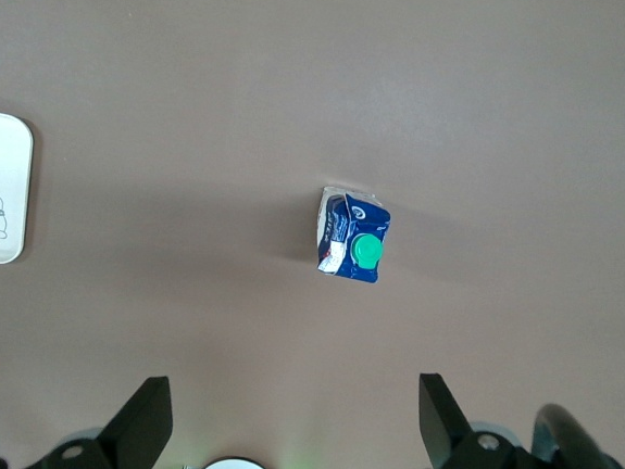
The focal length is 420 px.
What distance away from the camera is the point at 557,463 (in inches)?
3.82

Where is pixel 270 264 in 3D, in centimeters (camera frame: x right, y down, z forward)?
(-6.4, 4.5, 63.9)

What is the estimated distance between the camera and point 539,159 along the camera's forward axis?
0.603 metres

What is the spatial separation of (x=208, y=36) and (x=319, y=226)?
30.4 centimetres

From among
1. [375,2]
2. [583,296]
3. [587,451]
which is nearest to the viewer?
[587,451]

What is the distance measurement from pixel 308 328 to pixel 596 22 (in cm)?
60.4

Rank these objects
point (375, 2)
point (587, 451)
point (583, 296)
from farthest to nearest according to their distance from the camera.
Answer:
point (583, 296), point (375, 2), point (587, 451)

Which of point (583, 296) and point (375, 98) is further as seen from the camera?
point (583, 296)

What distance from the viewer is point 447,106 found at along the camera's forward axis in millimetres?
591

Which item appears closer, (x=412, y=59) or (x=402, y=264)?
(x=412, y=59)

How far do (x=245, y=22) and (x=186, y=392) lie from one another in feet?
1.863

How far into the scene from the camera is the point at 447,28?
570 mm

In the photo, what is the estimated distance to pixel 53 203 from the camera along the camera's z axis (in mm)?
625

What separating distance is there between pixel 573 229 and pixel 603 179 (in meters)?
0.085

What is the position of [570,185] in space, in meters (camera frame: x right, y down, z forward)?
(0.383, -0.073, 0.610)

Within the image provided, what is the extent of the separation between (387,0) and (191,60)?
28.2 centimetres

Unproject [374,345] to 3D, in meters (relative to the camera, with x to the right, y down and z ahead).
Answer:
(0.098, 0.175, 0.663)

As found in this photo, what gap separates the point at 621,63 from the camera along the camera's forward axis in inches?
22.65

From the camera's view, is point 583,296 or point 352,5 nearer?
point 352,5

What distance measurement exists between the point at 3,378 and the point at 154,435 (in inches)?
28.34

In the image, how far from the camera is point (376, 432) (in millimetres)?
693

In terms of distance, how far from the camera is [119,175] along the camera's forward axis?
2.020 ft

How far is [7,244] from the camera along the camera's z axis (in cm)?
63.2
